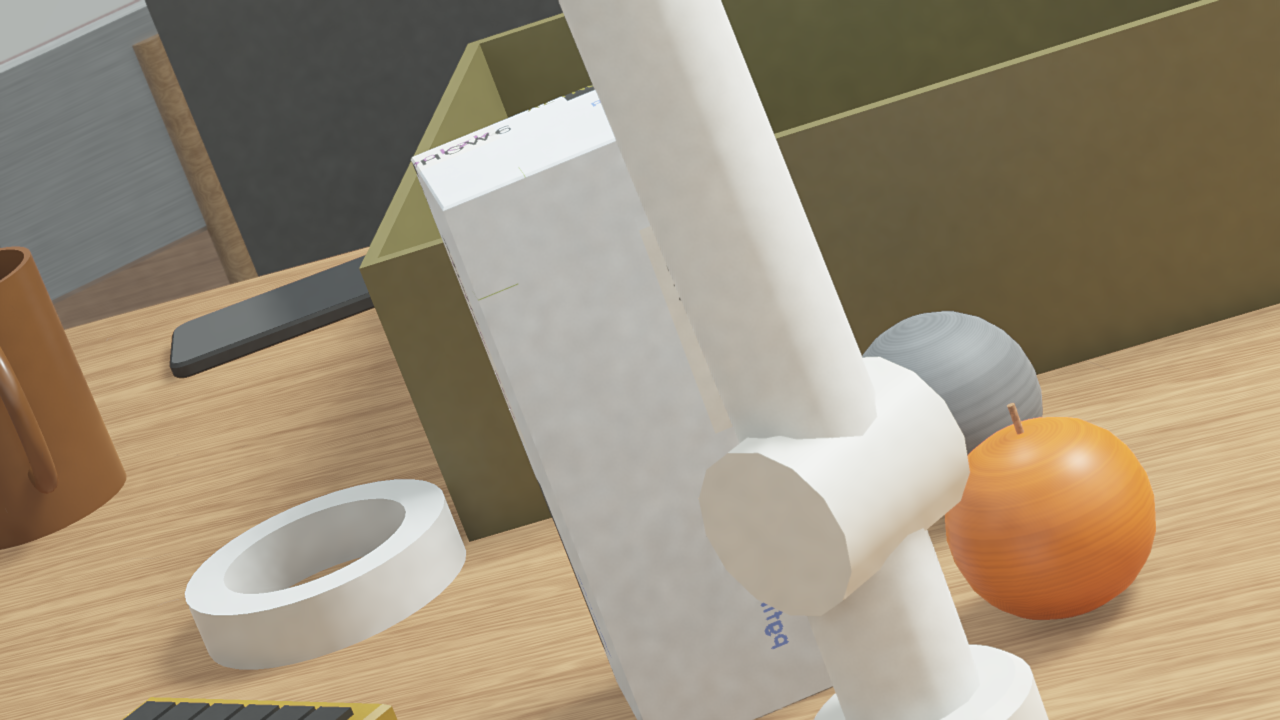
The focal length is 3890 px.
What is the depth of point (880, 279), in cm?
147.1
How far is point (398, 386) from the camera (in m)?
1.742
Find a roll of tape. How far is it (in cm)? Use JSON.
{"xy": [339, 603], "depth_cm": 146.4}
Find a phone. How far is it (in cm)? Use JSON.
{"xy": [269, 319], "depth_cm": 188.2}
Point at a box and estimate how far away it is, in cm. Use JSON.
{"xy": [612, 408], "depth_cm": 124.1}
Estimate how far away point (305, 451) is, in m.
1.703
